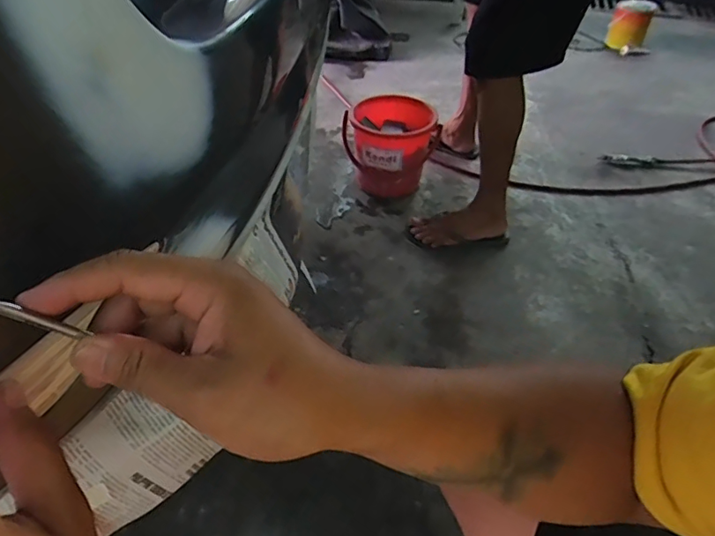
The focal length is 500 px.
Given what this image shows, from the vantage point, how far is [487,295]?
119.8cm

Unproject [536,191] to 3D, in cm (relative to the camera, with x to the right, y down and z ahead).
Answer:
(53.2, -22.8, 152.8)

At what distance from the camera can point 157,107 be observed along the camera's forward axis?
26.5 cm

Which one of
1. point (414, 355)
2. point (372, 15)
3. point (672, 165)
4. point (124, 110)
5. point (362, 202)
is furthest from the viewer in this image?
point (372, 15)

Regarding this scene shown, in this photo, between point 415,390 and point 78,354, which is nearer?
point 78,354

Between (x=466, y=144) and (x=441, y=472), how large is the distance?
149.4cm

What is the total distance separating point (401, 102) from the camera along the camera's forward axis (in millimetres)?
1487

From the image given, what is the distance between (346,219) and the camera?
4.678 ft

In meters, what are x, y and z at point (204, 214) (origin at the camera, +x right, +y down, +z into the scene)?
(-0.107, -0.037, 0.339)

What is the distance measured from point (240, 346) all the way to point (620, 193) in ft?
5.277

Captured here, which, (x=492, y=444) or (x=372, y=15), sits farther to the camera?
(x=372, y=15)

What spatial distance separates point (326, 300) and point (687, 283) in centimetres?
86.1

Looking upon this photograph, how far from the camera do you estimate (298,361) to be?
0.745 ft

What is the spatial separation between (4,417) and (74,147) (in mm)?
121

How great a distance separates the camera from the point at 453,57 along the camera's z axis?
6.901 feet

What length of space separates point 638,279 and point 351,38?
192.8cm

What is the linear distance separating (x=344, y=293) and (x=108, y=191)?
0.985 m

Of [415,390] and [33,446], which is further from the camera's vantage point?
[415,390]

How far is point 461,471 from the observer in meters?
0.279

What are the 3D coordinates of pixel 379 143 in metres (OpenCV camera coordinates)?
(0.059, -0.344, 1.378)

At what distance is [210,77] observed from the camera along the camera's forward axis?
307mm

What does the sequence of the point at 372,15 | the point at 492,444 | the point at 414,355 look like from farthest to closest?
the point at 372,15 > the point at 414,355 > the point at 492,444

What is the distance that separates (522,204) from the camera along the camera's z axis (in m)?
1.488
